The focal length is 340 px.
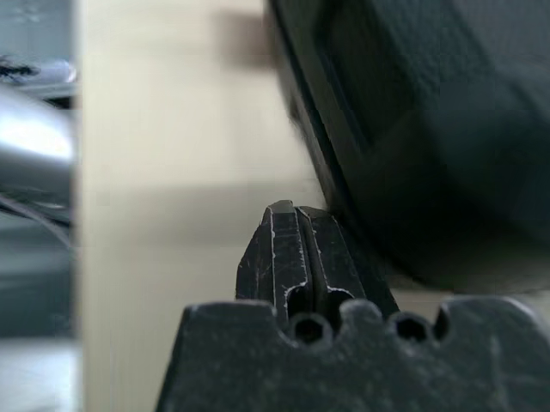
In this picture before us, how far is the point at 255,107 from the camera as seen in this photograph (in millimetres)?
121

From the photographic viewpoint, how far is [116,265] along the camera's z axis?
0.317 feet

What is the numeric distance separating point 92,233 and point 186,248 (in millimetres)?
28

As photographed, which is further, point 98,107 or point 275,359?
point 98,107

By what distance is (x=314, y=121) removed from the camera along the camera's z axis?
9.3 cm

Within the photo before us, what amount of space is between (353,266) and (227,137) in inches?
2.69

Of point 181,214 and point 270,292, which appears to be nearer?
point 270,292

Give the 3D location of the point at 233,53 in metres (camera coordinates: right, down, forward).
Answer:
(-0.015, -0.056, 0.129)

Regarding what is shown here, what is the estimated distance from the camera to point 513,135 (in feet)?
0.212

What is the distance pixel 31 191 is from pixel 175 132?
0.834 ft

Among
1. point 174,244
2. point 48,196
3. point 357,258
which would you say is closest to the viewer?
point 357,258

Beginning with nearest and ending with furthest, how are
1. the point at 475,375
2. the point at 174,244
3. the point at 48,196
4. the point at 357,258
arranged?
the point at 475,375
the point at 357,258
the point at 174,244
the point at 48,196

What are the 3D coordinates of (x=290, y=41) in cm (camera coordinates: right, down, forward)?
(0.5, -4.9, 10.5)

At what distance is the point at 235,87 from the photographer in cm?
12.4

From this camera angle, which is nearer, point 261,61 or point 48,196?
point 261,61

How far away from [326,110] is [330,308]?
0.051 meters

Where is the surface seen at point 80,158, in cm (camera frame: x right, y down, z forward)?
(-6.2, -1.4, 10.9)

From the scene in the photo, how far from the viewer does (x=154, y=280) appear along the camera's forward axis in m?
0.096

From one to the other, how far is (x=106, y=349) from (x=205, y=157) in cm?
6.2

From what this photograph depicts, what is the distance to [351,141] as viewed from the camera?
0.260ft

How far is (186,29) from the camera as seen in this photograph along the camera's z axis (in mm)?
132

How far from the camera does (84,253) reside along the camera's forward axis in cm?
9.7

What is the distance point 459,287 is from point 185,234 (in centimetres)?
7.5
